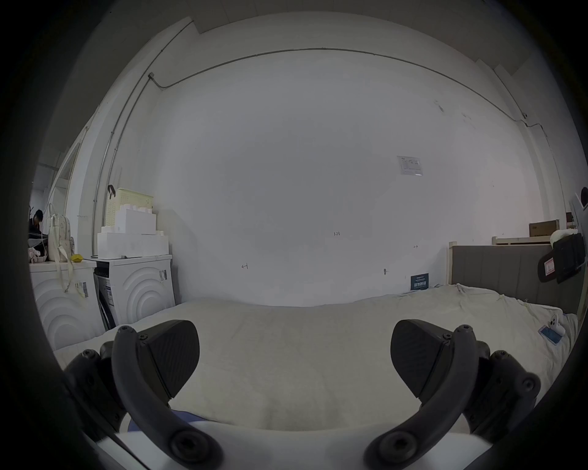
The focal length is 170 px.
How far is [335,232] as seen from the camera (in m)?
1.143

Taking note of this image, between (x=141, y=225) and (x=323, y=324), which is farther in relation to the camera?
(x=141, y=225)

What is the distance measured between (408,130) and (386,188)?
655 millimetres

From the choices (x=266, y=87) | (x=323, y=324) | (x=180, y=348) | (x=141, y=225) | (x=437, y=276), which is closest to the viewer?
(x=180, y=348)

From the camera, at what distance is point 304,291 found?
3.724 feet

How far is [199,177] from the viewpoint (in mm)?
1245

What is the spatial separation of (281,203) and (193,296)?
1.029 m

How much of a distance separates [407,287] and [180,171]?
2.098 meters

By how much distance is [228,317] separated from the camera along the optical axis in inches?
33.43

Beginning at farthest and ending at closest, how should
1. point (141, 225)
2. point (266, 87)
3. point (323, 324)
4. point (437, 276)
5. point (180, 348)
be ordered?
point (266, 87) > point (437, 276) > point (141, 225) > point (323, 324) > point (180, 348)

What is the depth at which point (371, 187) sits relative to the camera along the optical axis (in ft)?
3.729

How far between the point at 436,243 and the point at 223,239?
5.393 ft

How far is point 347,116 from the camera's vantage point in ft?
3.829

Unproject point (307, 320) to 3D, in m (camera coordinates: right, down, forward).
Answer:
(0.068, 0.442, 0.836)

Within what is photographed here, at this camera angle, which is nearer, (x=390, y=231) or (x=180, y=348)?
(x=180, y=348)

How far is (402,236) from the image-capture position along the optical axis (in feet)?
3.626

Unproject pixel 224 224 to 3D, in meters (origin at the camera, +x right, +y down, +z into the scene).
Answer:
(-0.518, -0.084, 1.210)

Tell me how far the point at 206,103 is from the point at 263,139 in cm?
90.0

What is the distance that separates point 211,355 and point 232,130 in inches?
60.68

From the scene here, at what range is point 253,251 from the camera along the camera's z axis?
118.3 cm

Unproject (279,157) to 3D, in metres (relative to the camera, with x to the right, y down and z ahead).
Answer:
(-0.111, -0.573, 1.194)

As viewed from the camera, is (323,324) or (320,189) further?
(320,189)

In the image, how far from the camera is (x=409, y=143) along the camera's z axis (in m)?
1.119
